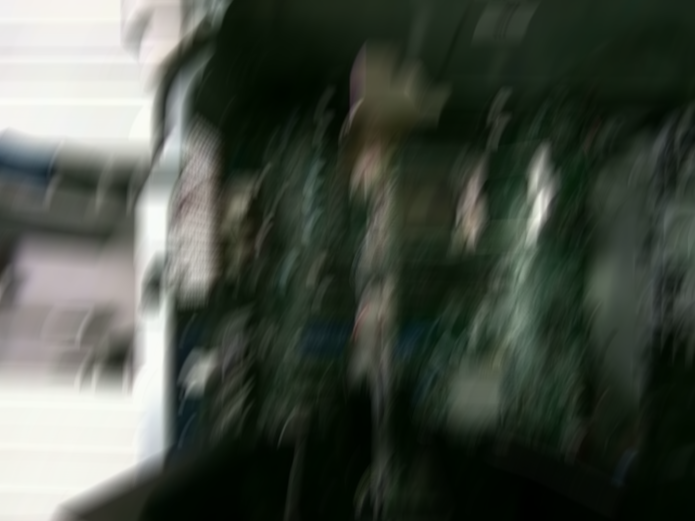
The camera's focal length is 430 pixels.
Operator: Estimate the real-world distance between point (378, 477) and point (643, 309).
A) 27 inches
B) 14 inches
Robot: B) 14 inches
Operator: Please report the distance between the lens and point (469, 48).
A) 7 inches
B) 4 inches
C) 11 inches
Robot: C) 11 inches
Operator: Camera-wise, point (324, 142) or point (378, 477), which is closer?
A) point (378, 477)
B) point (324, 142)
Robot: A) point (378, 477)
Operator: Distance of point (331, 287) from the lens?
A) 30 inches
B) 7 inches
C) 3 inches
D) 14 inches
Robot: D) 14 inches
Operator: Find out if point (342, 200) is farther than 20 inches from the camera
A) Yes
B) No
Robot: B) No
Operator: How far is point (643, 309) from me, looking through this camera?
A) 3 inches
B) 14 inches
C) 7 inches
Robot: B) 14 inches
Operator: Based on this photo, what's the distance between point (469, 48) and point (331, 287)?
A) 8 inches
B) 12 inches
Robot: A) 8 inches
